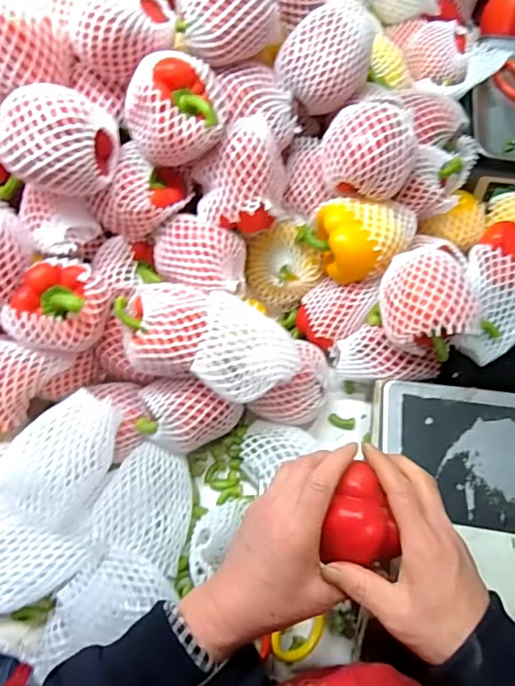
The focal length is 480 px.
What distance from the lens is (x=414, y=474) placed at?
38.3cm

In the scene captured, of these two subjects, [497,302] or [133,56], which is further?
[497,302]

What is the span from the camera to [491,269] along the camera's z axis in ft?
1.770

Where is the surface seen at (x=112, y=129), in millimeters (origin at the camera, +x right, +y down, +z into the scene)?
(-143, -213, 479)

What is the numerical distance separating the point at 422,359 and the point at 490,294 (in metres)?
0.112

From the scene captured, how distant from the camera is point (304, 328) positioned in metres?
0.601

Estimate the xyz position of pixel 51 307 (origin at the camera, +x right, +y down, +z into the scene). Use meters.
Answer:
(-0.203, -0.036, 0.487)

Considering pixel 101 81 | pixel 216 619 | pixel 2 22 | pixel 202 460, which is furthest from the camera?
pixel 202 460

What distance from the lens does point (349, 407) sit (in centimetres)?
60.4

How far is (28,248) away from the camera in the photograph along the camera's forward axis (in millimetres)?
529

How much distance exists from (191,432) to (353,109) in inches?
15.31

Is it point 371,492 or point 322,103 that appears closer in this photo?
point 371,492

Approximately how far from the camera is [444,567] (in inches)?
12.83

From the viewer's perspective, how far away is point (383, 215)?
528 millimetres

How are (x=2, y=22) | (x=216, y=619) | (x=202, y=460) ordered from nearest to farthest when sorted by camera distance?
(x=216, y=619) < (x=2, y=22) < (x=202, y=460)

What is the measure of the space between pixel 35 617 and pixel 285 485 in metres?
0.344

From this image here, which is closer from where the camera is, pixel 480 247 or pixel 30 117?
pixel 30 117

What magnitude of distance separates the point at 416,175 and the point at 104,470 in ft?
1.532

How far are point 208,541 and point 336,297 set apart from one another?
0.302 metres

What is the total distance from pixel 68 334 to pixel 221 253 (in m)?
0.176

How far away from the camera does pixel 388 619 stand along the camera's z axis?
1.078 ft

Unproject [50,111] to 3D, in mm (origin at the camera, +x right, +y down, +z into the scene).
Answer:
(-187, -211, 439)

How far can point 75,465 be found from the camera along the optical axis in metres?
0.452
